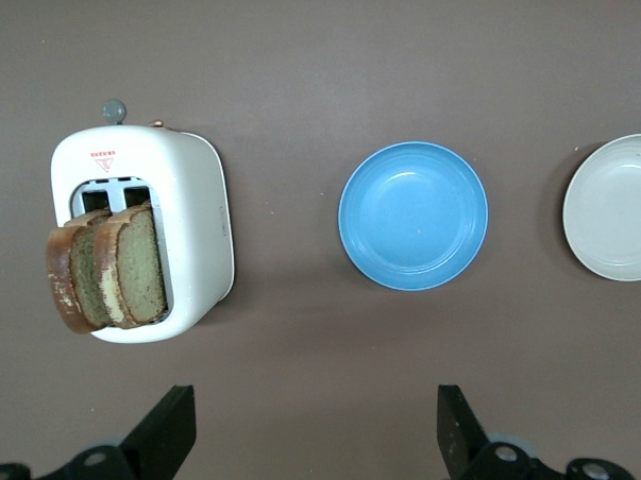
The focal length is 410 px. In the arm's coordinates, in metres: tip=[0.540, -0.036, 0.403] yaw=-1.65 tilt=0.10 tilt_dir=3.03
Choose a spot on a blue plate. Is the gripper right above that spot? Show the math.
Blue plate: at (415, 212)
Spot straight below the gripper: (337, 227)
Offset right in the image ≈ 0.107 m
Offset up in the image ≈ 0.020 m
Image right, in the arm's axes = (cos(yaw), sin(yaw)) = (cos(-1.65), sin(-1.65)) = (-0.079, -0.997)
Image up, in the arm's axes = (-sin(yaw), cos(yaw)) = (0.997, -0.079)
Move = offset right * image right + offset up * image up = 0.107 * (-0.079, -0.997) + 0.020 * (0.997, -0.079) = (0.011, -0.108) m
Goal = tip + move = (0.540, -0.036) + (0.011, -0.108) = (0.551, -0.144) m
Length of the move = sqrt(0.011^2 + (-0.108)^2) = 0.109 m
Lined up (within 0.02 m)? 0.109 >= 0.02, so no
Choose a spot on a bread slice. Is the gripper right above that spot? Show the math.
Bread slice: at (77, 294)
Spot straight below the gripper: (337, 227)
Offset right in the image ≈ -0.219 m
Offset up in the image ≈ -0.016 m
Image right, in the arm's axes = (cos(yaw), sin(yaw)) = (cos(-1.65), sin(-1.65)) = (-0.079, -0.997)
Image up, in the arm's axes = (-sin(yaw), cos(yaw)) = (0.997, -0.079)
Move = offset right * image right + offset up * image up = -0.219 * (-0.079, -0.997) + (-0.016) * (0.997, -0.079) = (0.001, 0.220) m
Goal = tip + move = (0.540, -0.036) + (0.001, 0.220) = (0.541, 0.184) m
Length of the move = sqrt(0.001^2 + 0.220^2) = 0.220 m
Lined up (within 0.02 m)? 0.220 >= 0.02, so no
